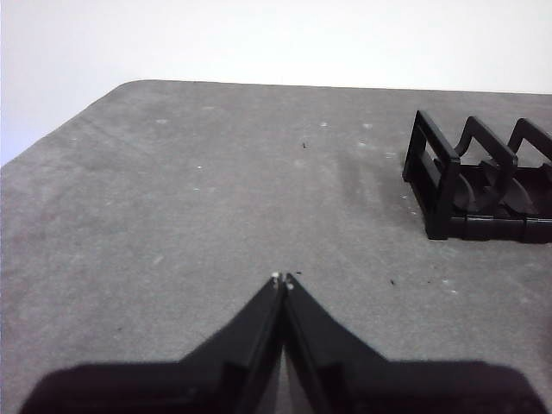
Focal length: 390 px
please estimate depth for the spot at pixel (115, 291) Roughly 0.288 meters.
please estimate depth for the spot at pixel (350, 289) Roughly 0.298 meters.
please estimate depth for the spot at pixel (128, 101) Roughly 0.645 meters.
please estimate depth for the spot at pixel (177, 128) Roughly 0.553 meters.
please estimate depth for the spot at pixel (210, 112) Roughly 0.608 meters.
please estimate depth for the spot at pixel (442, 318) Roughly 0.276 meters.
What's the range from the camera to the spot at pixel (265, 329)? Roughly 0.092 meters.
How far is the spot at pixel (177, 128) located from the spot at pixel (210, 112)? Roughly 0.075 meters.
